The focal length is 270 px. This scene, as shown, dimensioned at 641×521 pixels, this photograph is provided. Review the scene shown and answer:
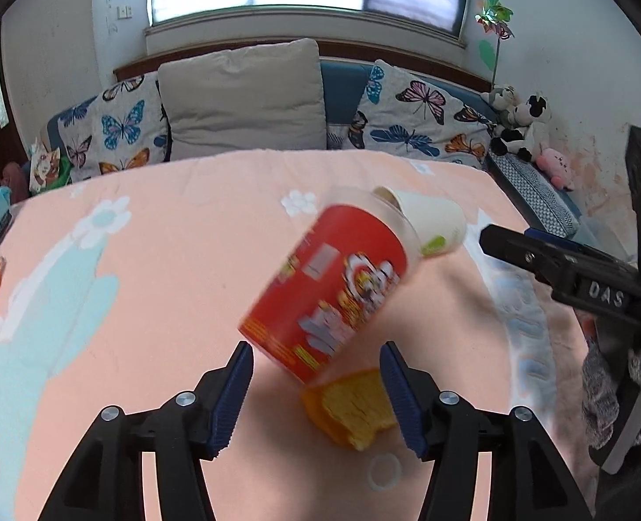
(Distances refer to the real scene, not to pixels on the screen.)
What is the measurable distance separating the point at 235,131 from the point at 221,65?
0.858 feet

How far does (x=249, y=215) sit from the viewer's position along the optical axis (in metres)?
0.276

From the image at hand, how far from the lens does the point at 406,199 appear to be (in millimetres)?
215

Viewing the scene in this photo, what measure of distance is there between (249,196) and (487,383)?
30.5 cm

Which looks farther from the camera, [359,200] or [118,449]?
[359,200]

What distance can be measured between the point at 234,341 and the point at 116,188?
0.309 metres

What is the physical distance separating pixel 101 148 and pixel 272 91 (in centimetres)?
68.6

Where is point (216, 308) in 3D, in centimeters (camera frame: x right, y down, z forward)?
(-8.3, 3.8, 20.4)

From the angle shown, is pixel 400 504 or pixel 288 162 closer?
pixel 400 504

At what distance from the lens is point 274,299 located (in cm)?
15.0

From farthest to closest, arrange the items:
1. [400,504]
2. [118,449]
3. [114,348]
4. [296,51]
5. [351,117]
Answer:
[351,117] > [296,51] > [114,348] > [400,504] > [118,449]

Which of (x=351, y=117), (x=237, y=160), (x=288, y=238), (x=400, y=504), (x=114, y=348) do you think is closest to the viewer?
(x=400, y=504)

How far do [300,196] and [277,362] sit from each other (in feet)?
0.689

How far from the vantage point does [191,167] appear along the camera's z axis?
332 mm

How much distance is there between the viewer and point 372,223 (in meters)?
0.165

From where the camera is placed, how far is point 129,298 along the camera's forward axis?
0.201m

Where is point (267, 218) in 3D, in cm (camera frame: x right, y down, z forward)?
(-5.4, -4.4, 27.5)

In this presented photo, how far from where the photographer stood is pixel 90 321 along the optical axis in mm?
179

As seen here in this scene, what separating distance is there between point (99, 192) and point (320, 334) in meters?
0.393

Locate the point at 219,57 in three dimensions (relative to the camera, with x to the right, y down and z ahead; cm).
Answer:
(-34.5, -71.8, 70.2)

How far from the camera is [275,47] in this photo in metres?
0.709

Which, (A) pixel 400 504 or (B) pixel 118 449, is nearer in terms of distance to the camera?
(B) pixel 118 449

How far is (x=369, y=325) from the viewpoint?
206 millimetres
